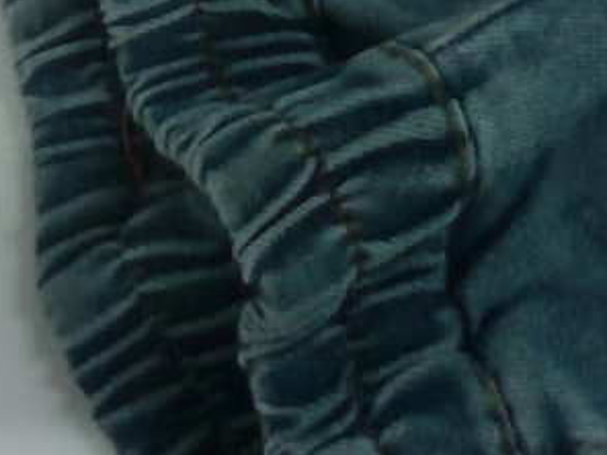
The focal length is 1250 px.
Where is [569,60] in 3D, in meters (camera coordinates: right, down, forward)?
(0.051, -0.032, 0.246)

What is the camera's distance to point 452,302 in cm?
23.5

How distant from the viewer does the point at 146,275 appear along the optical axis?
0.224 metres

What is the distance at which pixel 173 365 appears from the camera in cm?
22.1

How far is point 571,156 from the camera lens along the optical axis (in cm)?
24.8

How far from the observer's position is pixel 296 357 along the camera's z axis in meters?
0.216

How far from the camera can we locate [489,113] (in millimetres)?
234

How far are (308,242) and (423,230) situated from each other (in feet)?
0.078

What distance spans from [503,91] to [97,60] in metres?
0.077

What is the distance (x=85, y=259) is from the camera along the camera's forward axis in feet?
0.739

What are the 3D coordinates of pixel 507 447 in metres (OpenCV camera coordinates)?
(0.035, 0.038, 0.221)

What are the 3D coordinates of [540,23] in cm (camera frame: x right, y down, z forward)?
(4.6, -4.0, 24.6)

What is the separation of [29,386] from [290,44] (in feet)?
0.262

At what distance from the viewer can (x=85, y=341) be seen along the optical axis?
0.220m

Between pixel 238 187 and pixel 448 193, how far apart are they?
40 mm

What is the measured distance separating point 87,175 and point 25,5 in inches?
1.43

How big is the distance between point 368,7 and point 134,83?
49 millimetres

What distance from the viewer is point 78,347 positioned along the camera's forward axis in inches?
8.65
